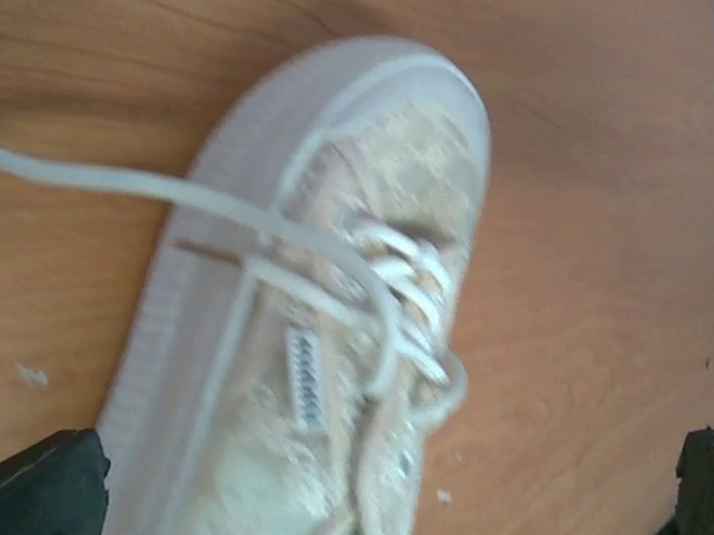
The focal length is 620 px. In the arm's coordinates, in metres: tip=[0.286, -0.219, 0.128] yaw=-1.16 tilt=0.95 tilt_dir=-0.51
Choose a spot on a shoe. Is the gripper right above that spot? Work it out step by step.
Shoe: pixel (288, 377)
Spot straight below the gripper: (84, 390)
Offset right in the image: about 0.027 m
Offset up in the image: about 0.007 m
Image right, in the arm's axes = (cos(yaw), sin(yaw)) = (cos(-1.16), sin(-1.16)) = (0.399, -0.917)
Image up, in the arm's axes = (-sin(yaw), cos(yaw)) = (0.917, 0.399)
Move = offset right * image right + offset up * image up = 0.027 * (0.399, -0.917) + 0.007 * (0.917, 0.399) = (0.017, -0.022) m
Target = tip + move = (0.286, -0.219) + (0.017, -0.022) = (0.303, -0.241) m
Length of the move = sqrt(0.017^2 + (-0.022)^2) = 0.028 m
Lined up (within 0.02 m)? 0.028 >= 0.02, so no
